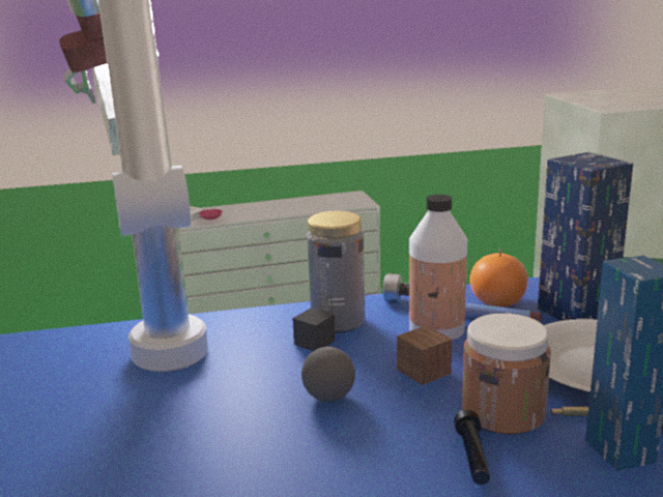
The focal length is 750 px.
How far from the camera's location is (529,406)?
0.71 meters

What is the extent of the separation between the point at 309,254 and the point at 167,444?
0.971ft

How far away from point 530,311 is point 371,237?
2.00 metres

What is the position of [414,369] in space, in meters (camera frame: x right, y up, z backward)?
(0.090, -0.131, -0.816)

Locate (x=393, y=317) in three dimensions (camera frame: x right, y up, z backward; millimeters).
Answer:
(80, -89, -972)

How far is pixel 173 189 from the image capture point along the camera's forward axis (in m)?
0.80

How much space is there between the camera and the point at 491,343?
697 mm

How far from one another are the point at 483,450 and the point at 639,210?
1.57 metres

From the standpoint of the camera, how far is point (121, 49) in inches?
30.48

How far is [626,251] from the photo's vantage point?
2088 mm

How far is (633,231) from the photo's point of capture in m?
2.07

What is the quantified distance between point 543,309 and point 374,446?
365 millimetres

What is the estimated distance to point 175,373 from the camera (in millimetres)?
853

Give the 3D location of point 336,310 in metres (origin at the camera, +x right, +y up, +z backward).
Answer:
(0.006, -0.075, -0.917)

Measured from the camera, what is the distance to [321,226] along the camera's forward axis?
0.89 m

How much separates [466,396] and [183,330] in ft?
1.10

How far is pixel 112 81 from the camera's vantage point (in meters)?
0.79

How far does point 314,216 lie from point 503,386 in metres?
0.33
